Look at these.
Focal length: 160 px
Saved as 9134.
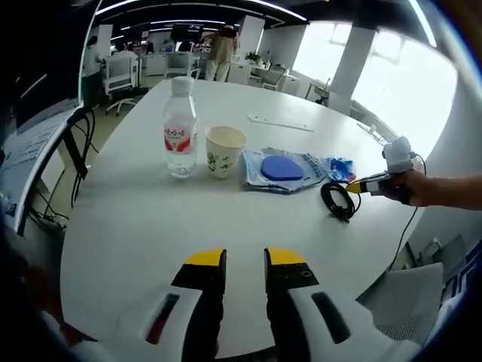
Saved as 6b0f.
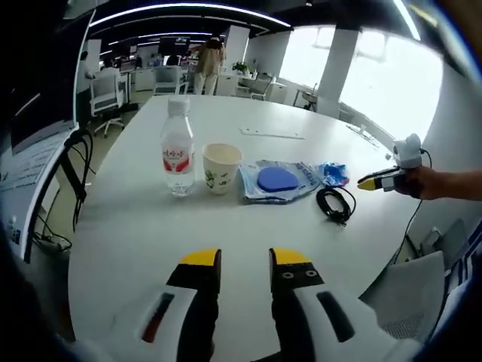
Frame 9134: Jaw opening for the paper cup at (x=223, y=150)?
about 2.4 inches
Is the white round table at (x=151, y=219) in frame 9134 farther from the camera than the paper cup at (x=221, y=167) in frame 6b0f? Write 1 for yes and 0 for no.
0
